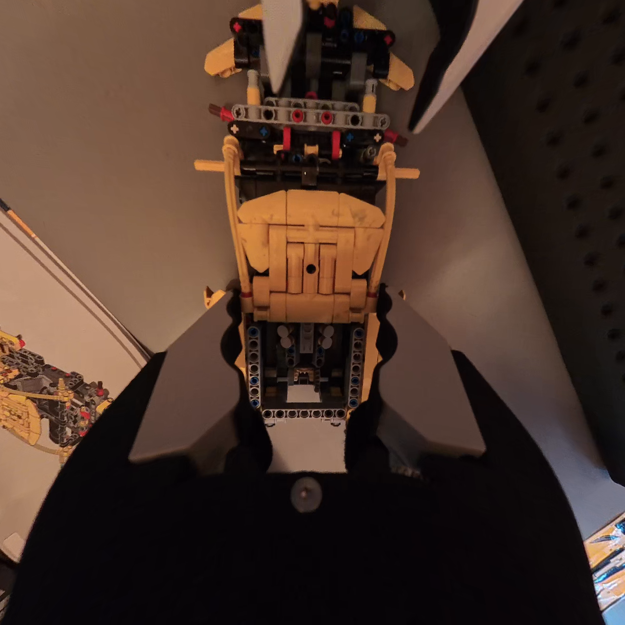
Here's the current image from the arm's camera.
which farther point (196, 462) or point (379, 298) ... Point (379, 298)
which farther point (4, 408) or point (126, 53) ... Point (4, 408)
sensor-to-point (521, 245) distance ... 19.4 centimetres
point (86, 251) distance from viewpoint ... 18.0 centimetres
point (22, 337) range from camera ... 19.0 centimetres
